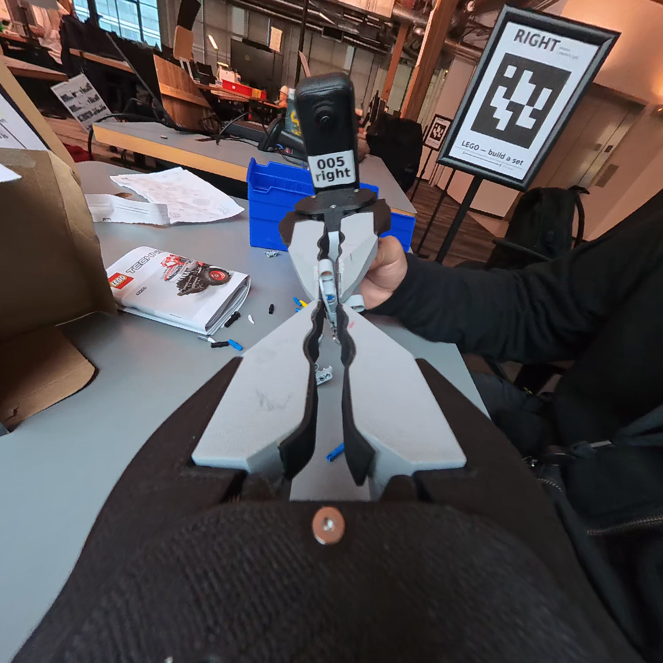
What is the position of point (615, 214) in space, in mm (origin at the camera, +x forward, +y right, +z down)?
(3907, 3985, -1647)

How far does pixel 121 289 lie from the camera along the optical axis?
0.917ft

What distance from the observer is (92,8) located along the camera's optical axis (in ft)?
10.345

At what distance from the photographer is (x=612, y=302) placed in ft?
1.012

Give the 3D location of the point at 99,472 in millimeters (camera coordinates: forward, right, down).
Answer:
(172, -143, 87)

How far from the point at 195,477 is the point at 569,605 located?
0.230ft

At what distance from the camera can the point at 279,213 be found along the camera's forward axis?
43.8 centimetres

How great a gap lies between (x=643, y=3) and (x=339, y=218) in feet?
19.790

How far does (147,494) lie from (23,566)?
0.514 ft

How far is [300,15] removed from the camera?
4.934 meters

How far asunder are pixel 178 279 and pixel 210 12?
7.577m

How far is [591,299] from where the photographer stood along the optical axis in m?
0.322

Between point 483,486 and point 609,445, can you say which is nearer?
point 483,486

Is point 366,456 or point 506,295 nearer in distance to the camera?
point 366,456

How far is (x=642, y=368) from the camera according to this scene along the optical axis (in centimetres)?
25.1

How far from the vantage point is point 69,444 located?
18.0 cm

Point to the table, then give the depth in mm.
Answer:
[143, 376], 231 mm

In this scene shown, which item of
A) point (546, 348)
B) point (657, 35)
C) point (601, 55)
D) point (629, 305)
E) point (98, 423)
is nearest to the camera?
point (98, 423)
